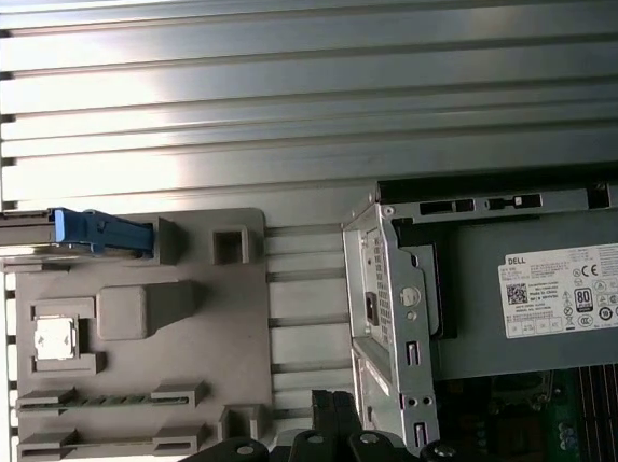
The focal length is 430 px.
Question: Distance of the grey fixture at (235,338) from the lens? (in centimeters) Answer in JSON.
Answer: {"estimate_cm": 36}

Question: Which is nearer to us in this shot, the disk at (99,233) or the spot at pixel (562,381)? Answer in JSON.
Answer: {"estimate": "disk at (99,233)"}

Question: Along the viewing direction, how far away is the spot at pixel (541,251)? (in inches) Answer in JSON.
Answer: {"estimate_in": 9}

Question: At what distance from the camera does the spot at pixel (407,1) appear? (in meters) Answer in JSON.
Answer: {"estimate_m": 0.40}

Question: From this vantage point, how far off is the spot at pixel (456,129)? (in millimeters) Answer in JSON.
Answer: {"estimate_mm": 387}

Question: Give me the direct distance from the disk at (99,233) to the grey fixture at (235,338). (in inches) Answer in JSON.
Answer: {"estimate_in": 6}

